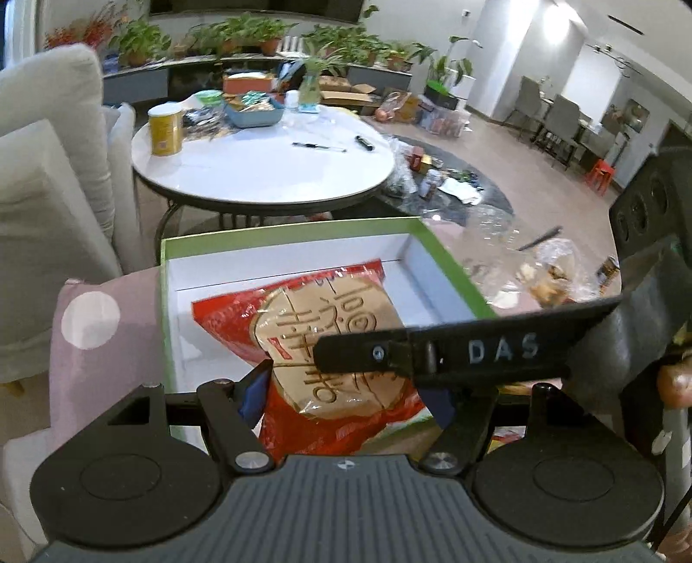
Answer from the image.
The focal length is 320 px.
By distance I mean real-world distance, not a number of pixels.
Going straight from pixel (89, 150) to pixel (516, 309) covers 625 millimeters.
The depth of pixel (343, 142) is 878 millimeters.
From the lens, pixel (89, 150) is about 306 millimeters away.
The 3D distance between pixel (343, 142) and pixel (462, 24) comes to 2957 millimeters.
Going straight from pixel (536, 75) to pixel (424, 74) covers 2398 millimeters.
Seen from the camera, of pixel (462, 24) and pixel (284, 403) the further one is pixel (462, 24).
Pixel (536, 75) appears at a camera distance of 3329 millimeters.
